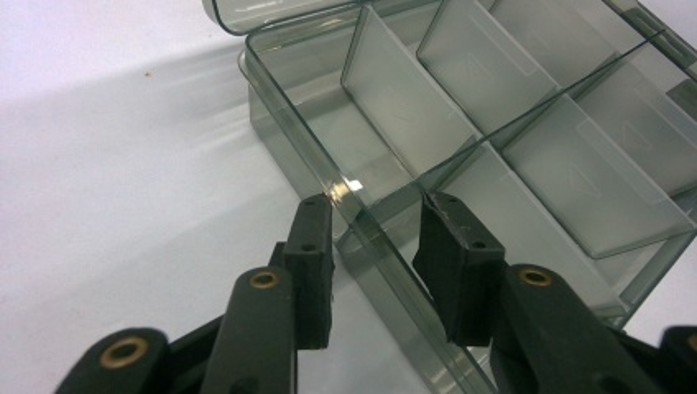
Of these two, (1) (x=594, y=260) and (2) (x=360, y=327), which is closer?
(2) (x=360, y=327)

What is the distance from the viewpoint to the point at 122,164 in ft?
0.41

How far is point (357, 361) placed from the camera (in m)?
0.12

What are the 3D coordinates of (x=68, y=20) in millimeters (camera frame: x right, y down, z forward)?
(-114, -72, 144)

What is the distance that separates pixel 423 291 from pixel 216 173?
0.09 m

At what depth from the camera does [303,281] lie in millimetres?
70

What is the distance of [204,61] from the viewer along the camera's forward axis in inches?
6.01

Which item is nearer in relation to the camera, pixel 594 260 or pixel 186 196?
pixel 186 196

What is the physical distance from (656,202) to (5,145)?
8.88 inches

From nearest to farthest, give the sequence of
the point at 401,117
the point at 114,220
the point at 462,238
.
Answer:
the point at 462,238 → the point at 114,220 → the point at 401,117

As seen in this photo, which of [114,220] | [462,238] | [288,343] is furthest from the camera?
[114,220]

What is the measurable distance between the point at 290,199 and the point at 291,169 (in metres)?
0.01

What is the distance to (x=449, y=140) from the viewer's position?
0.12 m

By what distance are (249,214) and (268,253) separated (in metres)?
0.02

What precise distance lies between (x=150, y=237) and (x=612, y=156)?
0.546 feet

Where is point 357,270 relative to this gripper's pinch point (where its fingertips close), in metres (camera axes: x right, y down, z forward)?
(-0.007, 0.018, 0.010)

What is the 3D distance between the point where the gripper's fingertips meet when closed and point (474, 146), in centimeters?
3.6

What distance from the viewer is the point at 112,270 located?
11.0 cm

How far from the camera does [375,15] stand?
12.4cm

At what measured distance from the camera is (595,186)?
0.14 metres

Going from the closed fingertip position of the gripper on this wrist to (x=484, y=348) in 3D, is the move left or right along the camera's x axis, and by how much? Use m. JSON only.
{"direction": "right", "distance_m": 0.020}

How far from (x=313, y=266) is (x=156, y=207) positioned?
7.9cm

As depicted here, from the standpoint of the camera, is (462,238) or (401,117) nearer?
(462,238)

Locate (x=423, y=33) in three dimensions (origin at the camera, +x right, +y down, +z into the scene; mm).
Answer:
(37, -81, 175)

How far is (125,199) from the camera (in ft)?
0.39

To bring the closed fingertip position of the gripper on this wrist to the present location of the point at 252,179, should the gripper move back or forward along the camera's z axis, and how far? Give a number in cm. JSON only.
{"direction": "forward", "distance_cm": 2.1}

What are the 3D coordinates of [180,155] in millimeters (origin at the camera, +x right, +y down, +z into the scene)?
(-62, -16, 132)
